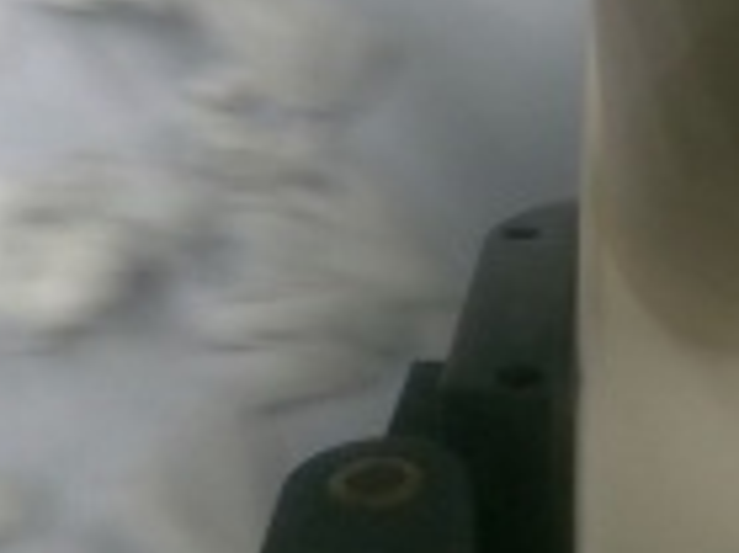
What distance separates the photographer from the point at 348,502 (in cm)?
7.4

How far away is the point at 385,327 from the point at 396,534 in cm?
7.9

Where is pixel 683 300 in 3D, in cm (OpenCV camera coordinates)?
(2.4, 0.2, 8.7)

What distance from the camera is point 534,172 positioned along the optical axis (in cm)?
16.2

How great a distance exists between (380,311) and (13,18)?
0.184 feet

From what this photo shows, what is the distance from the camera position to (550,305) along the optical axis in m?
0.090

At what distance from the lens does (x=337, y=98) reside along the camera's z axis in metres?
0.159

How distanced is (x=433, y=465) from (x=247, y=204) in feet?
0.261

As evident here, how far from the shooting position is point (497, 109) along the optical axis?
16.4cm

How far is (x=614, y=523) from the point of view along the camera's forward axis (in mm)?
79

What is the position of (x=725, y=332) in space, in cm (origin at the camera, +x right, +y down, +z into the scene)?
(2.7, 0.4, 8.5)

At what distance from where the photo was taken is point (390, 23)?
16.5 cm

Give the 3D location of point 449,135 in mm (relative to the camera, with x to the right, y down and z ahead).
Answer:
(11, -19, 161)

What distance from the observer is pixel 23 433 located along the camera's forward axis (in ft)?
0.442

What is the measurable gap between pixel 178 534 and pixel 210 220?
0.124 feet

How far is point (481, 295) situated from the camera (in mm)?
93

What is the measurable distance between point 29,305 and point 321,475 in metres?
0.072
